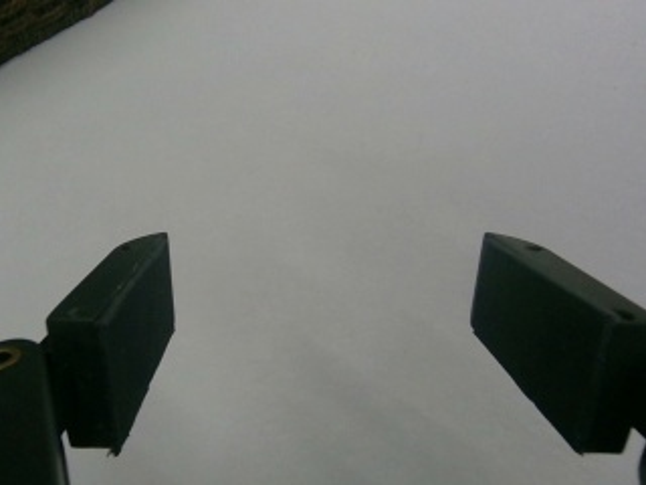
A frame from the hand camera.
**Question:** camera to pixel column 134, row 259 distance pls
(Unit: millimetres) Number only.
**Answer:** 81

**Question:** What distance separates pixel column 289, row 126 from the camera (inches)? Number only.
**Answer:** 9.3

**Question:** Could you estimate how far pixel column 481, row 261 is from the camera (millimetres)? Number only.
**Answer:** 100

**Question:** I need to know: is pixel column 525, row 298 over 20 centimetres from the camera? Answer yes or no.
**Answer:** No.

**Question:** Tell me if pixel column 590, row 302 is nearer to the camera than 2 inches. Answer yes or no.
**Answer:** No.

